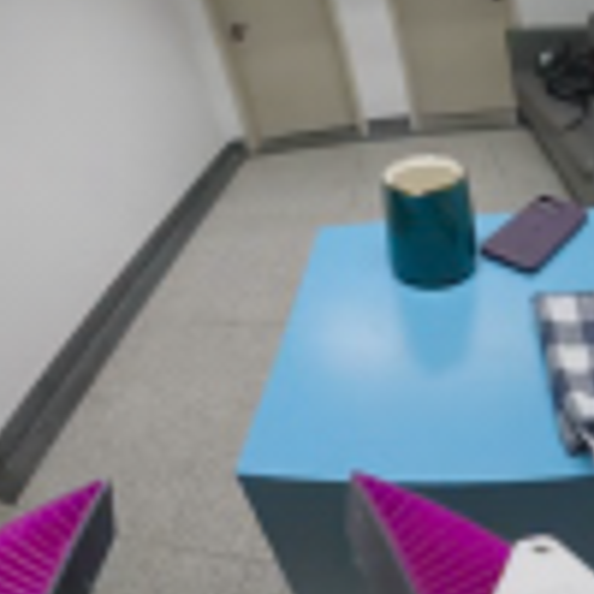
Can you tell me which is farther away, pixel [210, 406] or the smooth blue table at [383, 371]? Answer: Pixel [210, 406]
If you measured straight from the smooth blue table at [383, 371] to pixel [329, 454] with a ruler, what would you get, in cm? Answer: 10.4 cm
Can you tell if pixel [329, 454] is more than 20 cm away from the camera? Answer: Yes
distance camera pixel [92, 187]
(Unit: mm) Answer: 2334 mm
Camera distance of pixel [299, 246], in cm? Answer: 257.4 cm
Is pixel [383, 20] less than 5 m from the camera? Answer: Yes
